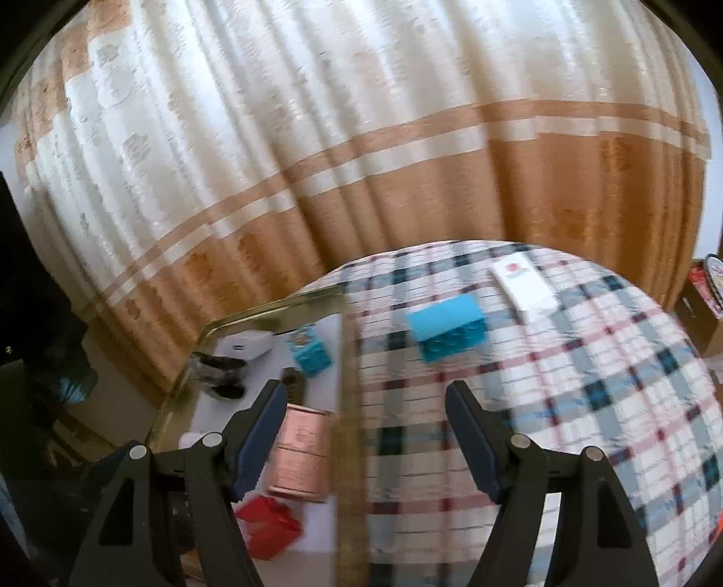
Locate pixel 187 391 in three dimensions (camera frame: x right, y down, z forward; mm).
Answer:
(-201, 92, 260)

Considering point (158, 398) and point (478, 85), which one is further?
point (158, 398)

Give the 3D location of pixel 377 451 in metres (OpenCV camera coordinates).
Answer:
(0.010, 0.107, 0.191)

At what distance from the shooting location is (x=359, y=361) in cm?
27.2

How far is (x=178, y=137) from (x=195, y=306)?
40.2 centimetres

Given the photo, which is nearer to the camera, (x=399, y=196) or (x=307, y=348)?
(x=307, y=348)

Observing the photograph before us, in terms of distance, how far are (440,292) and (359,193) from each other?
0.212 meters

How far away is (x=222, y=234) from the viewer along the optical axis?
0.452 meters

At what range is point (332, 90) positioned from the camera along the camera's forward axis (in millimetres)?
304

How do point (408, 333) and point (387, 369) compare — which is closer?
point (387, 369)

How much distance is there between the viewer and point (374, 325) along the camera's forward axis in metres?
0.307

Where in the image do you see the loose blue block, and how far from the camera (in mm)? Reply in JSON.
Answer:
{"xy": [448, 332], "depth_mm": 230}

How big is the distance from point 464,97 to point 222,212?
43.4 cm

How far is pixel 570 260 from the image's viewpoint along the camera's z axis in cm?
25.3

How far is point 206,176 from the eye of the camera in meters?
0.398

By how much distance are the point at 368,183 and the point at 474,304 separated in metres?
0.262

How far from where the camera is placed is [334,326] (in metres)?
0.307

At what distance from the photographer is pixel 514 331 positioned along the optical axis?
0.230m
